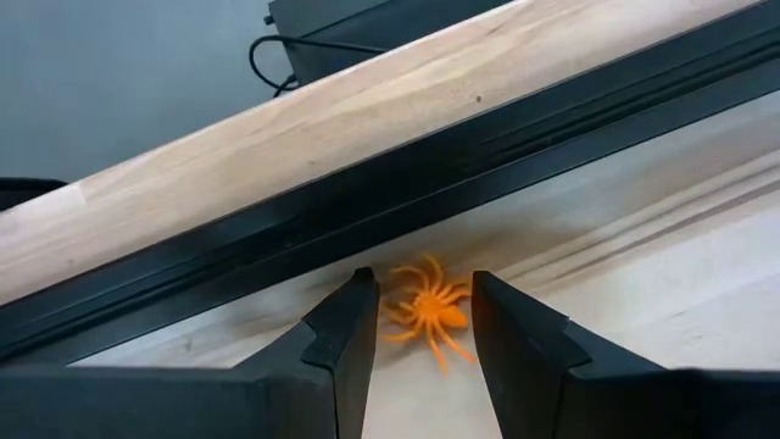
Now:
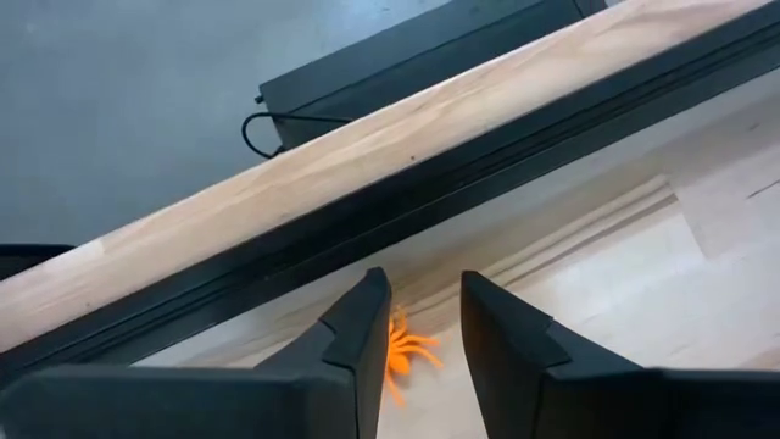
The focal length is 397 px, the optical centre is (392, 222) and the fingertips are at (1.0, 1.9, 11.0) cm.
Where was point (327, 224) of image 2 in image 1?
[354, 187]
